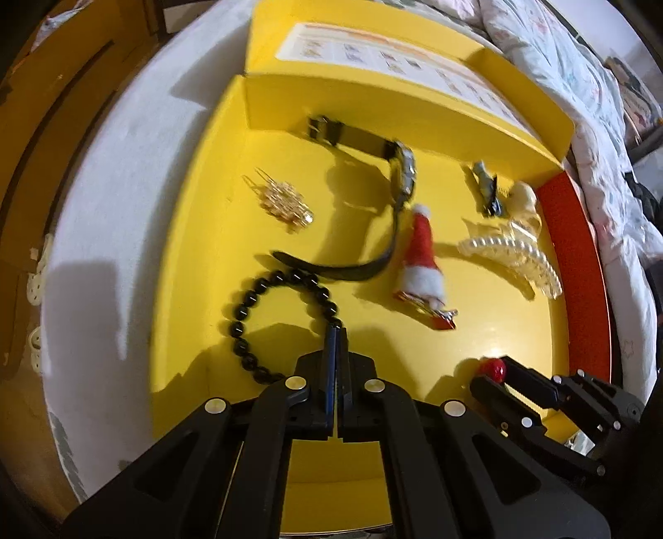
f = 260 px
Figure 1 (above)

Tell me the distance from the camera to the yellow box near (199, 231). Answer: 0.112 metres.
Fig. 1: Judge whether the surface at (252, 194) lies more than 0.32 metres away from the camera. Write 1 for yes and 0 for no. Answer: 0
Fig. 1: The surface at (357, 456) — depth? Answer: 0.120 metres.
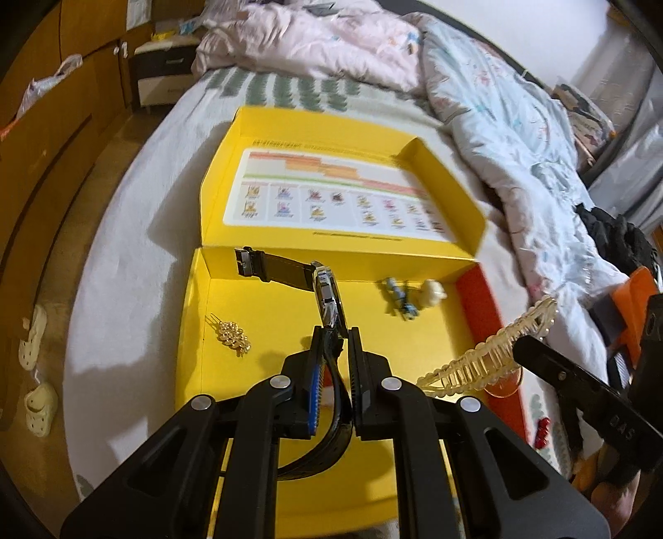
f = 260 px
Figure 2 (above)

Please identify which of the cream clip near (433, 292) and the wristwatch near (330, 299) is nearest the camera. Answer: The wristwatch.
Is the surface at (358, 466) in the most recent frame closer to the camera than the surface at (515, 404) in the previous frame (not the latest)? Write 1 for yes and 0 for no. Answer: 0
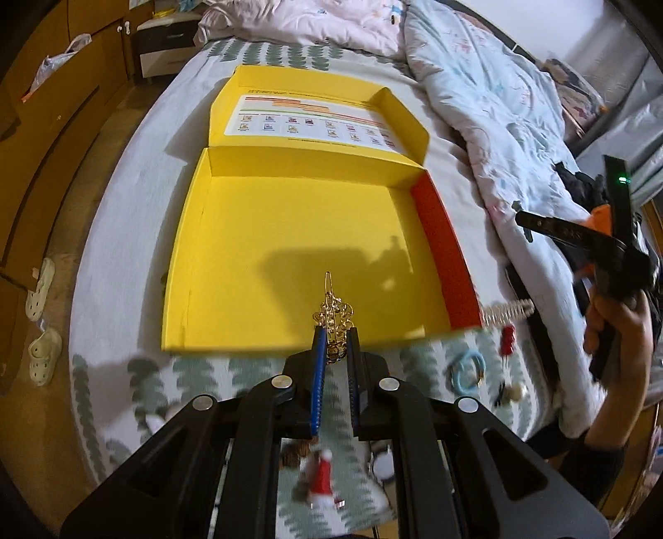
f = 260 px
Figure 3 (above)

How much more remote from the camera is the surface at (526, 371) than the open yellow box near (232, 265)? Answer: 0.058 metres.
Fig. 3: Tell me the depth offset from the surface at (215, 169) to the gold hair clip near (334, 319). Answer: -0.180 metres.
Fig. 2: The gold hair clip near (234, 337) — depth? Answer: 0.227 metres.
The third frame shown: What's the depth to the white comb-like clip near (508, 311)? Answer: 0.307 metres.
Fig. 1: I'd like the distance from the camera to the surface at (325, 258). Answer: 0.153 metres.
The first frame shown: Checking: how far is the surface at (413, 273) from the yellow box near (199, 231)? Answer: 0.112 metres.
